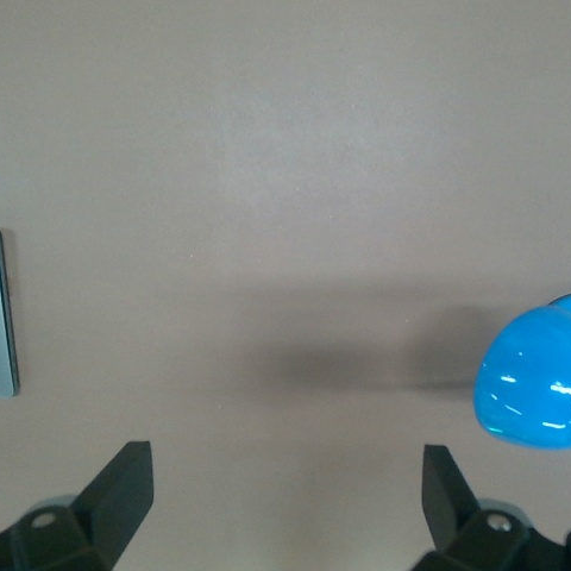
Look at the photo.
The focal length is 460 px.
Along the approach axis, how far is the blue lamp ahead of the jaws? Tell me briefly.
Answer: Estimated 0.15 metres.
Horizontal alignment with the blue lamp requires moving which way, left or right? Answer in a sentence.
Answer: For the blue lamp, it's right.
